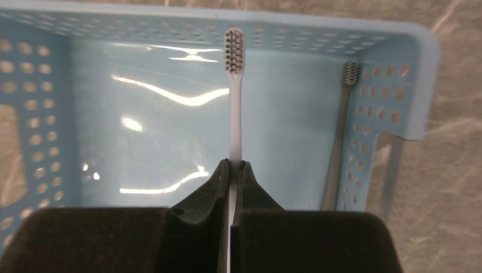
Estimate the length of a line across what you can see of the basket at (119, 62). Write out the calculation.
Physical size ≈ 28.9 cm
Opposite edges: (19, 123), (425, 123)
Size in pixels = 425 − 19 = 406 px
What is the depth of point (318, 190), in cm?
24.2
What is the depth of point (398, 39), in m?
0.14
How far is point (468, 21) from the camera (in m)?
0.21
